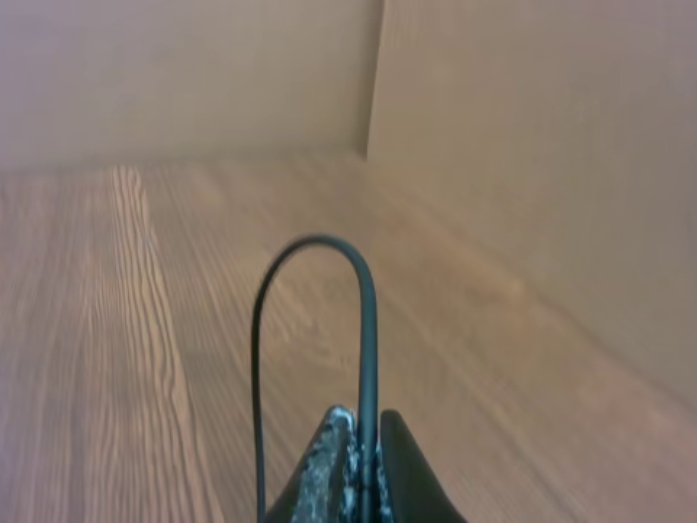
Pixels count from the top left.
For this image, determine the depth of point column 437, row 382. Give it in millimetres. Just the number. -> 396
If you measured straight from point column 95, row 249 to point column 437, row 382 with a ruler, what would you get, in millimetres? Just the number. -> 408
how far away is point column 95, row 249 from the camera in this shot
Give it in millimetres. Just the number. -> 545
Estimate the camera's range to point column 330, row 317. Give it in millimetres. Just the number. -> 464
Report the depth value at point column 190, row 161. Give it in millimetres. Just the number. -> 786
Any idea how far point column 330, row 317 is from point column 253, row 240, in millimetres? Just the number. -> 175
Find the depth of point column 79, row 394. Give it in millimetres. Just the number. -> 367
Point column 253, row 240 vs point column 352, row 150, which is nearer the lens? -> point column 253, row 240
